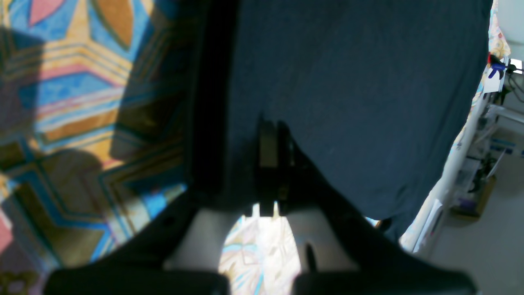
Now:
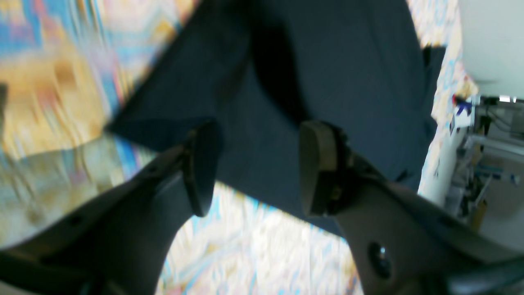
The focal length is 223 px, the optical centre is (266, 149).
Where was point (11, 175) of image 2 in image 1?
out of view
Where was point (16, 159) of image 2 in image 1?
out of view
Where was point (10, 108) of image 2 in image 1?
out of view
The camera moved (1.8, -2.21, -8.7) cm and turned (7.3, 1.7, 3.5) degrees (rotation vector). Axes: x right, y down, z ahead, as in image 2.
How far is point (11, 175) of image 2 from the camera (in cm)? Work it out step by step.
Match in image 1: out of view, so can't triangulate
Depth ≈ 10.5 cm
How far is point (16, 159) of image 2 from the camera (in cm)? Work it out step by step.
Match in image 1: out of view, so can't triangulate
Depth ≈ 10.5 cm
